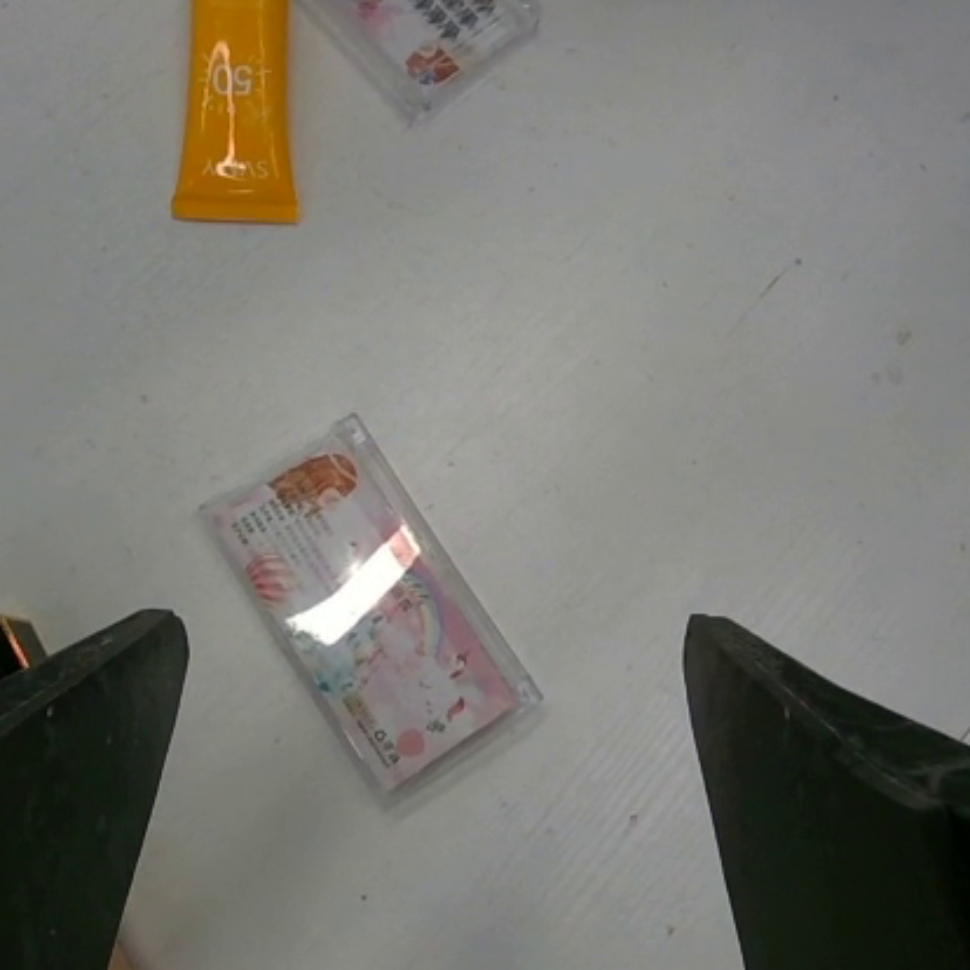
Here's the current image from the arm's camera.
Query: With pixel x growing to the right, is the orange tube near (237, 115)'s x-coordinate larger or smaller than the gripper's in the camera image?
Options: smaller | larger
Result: smaller
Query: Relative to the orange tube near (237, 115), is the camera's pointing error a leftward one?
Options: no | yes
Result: no
